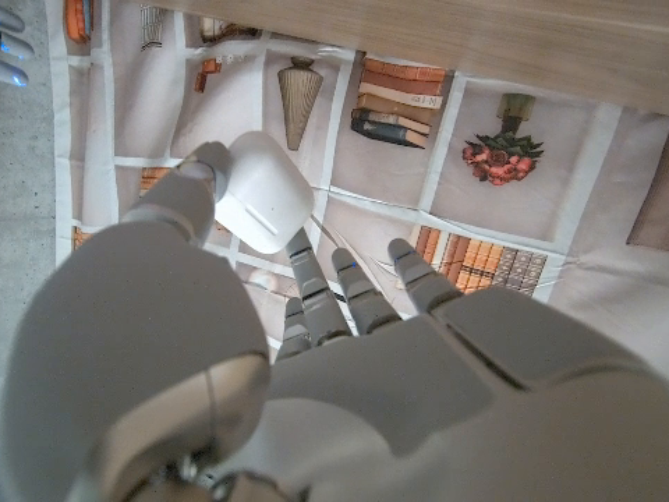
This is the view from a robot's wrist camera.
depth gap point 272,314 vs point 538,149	4.3 inches
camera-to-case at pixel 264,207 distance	5.8 inches
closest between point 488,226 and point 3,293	point 488,226
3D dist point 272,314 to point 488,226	15.3 inches
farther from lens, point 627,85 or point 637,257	point 637,257
